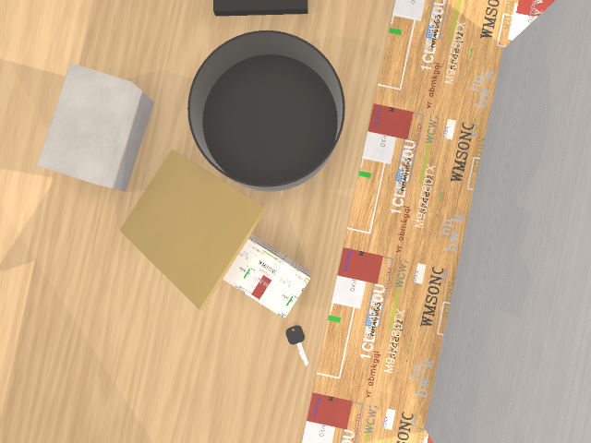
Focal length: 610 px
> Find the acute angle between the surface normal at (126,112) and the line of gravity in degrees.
About 89 degrees
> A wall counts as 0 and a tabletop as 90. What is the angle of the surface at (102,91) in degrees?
About 90 degrees
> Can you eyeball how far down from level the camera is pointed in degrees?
About 89 degrees
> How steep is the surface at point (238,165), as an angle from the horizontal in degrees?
About 0 degrees
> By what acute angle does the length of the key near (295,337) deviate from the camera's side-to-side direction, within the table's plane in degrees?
About 69 degrees
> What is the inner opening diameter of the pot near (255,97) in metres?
About 0.190 m
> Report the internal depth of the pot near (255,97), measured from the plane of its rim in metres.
About 0.088 m
